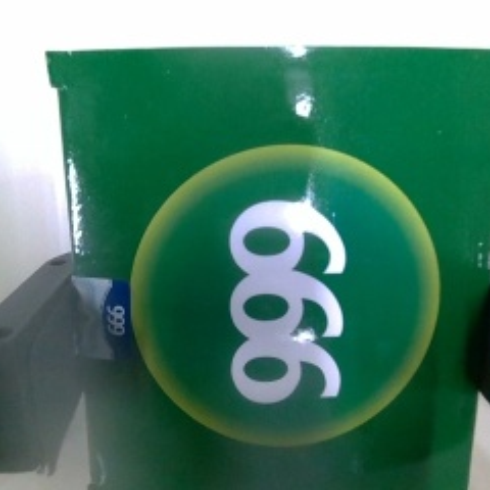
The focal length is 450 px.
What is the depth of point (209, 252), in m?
0.076
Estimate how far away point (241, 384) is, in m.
0.080
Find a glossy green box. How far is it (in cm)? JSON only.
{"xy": [284, 170], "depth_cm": 7.3}
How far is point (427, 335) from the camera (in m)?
0.079
